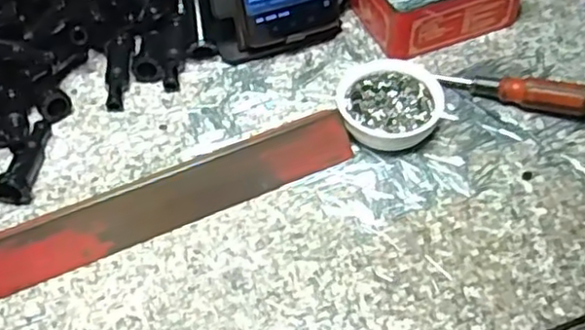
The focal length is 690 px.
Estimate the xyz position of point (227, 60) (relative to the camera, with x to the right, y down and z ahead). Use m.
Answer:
(-0.053, -0.084, 0.553)

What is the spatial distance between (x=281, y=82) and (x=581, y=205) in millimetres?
233

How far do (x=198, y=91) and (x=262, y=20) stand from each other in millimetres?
74

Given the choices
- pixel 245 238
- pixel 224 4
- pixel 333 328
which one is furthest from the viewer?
pixel 224 4

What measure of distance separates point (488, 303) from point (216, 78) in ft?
0.873

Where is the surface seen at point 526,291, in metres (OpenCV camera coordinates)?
(0.141, 0.077, 0.420)

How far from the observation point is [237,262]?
437 millimetres

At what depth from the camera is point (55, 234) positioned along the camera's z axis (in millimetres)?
429

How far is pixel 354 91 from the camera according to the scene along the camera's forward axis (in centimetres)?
50.4

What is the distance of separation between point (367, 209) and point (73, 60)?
27.4 cm

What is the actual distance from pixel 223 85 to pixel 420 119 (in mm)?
157

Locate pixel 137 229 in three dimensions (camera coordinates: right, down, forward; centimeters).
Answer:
(-10.1, 4.2, 44.6)

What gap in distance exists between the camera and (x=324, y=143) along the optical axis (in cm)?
48.3

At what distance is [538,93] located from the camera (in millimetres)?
497

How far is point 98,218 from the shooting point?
0.438 meters

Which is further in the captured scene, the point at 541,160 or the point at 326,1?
the point at 326,1

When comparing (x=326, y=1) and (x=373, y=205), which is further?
(x=326, y=1)

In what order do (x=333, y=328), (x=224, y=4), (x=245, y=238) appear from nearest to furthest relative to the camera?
(x=333, y=328)
(x=245, y=238)
(x=224, y=4)

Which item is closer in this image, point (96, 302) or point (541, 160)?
point (96, 302)

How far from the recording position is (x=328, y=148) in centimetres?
48.4

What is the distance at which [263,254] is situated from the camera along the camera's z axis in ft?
1.443

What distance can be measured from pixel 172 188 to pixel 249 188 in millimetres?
52

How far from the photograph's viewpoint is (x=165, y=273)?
43.3cm
